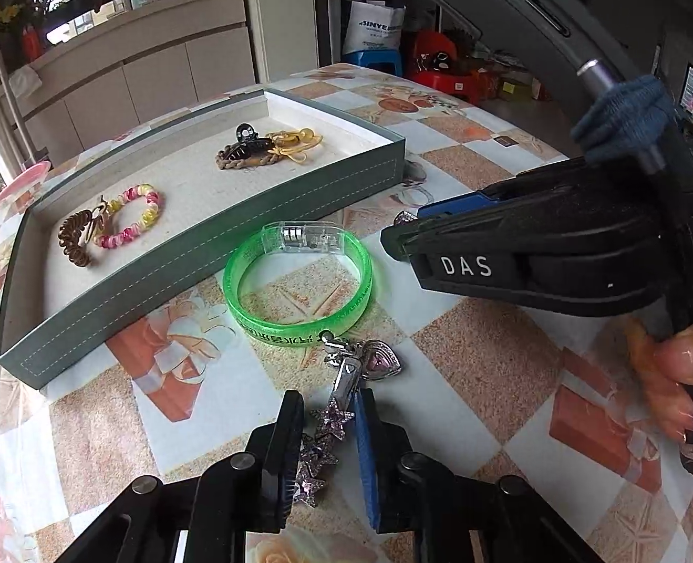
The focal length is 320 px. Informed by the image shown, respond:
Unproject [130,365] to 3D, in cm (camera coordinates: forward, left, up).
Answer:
(13.3, 10.9, -4.0)

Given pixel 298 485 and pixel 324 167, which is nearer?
pixel 298 485

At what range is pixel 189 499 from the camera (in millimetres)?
59

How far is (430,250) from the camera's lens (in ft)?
0.317

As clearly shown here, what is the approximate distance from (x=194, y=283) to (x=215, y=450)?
0.093 meters

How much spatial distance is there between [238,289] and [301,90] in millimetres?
368

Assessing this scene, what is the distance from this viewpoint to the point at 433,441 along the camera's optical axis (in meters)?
0.114

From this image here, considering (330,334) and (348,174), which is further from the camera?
(348,174)

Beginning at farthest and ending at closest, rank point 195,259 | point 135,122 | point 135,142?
1. point 135,122
2. point 135,142
3. point 195,259

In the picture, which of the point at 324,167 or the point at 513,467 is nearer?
the point at 513,467

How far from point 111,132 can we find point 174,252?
1485 mm

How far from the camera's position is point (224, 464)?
68 millimetres

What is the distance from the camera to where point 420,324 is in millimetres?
152

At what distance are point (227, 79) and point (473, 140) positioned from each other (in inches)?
55.27

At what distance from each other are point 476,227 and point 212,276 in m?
0.141

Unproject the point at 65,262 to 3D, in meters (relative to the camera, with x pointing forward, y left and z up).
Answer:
(0.184, 0.219, 0.023)

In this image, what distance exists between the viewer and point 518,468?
104 mm

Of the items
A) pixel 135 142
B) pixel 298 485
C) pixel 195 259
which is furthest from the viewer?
pixel 135 142

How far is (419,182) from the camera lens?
9.24 inches

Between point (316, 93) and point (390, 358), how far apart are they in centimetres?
39.4

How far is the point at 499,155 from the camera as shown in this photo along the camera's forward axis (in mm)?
275

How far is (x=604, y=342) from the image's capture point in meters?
0.142

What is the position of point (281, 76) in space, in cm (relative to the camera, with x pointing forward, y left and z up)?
(125.4, 28.0, 95.1)
